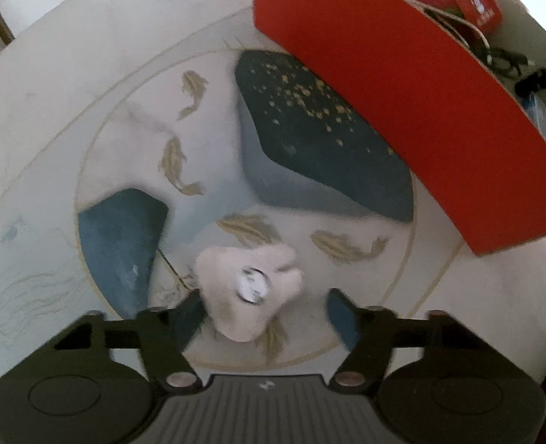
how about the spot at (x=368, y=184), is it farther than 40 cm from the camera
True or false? false
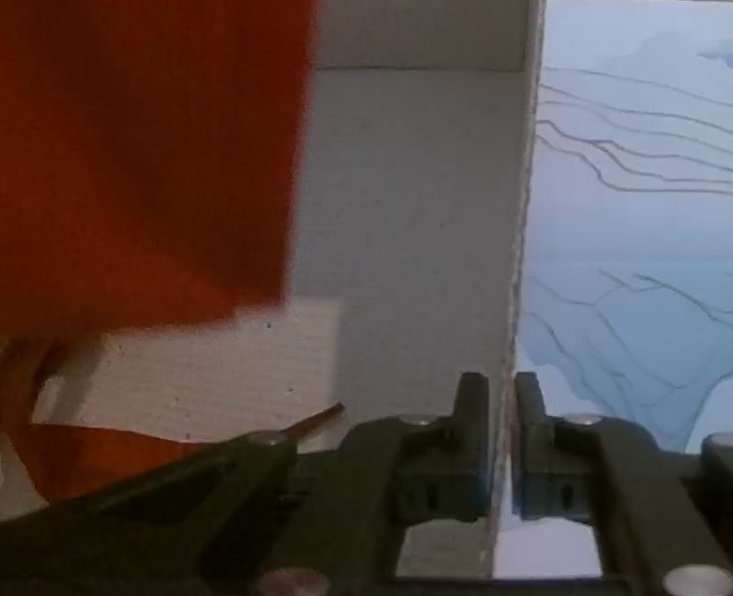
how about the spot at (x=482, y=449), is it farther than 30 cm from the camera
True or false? false
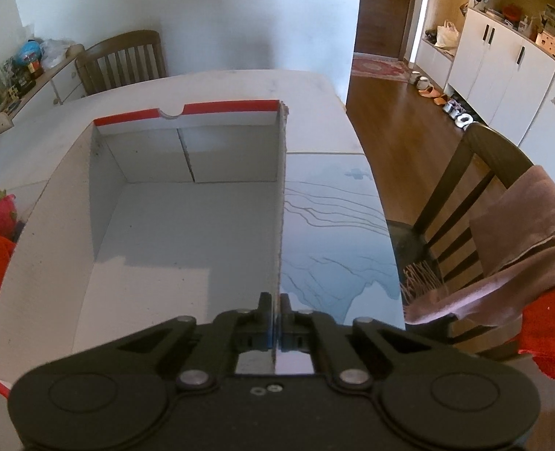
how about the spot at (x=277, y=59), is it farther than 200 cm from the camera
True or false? false
